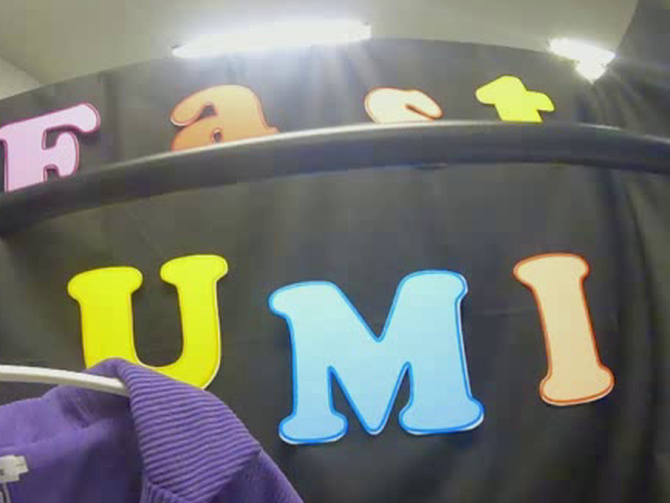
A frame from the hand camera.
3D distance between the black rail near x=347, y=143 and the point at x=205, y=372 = 82 cm
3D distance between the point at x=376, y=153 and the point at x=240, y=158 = 5 cm
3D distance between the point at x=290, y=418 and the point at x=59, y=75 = 379 cm
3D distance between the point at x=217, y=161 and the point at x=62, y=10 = 337 cm
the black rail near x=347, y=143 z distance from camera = 18 cm
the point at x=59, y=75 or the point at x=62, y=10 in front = the point at x=62, y=10
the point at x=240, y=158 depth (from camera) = 18 cm
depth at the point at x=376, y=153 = 18 cm
